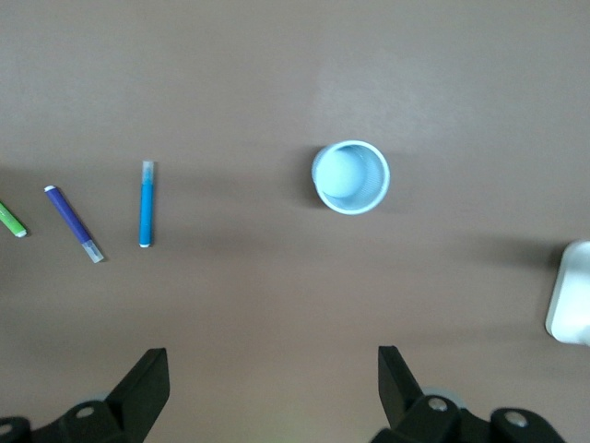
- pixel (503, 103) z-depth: 504 mm
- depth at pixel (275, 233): 548 mm
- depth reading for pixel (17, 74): 497 mm
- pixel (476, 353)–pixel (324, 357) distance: 254 mm
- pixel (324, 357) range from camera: 596 mm
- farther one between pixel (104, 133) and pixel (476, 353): pixel (476, 353)
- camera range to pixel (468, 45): 486 mm
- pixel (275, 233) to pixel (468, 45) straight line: 379 mm
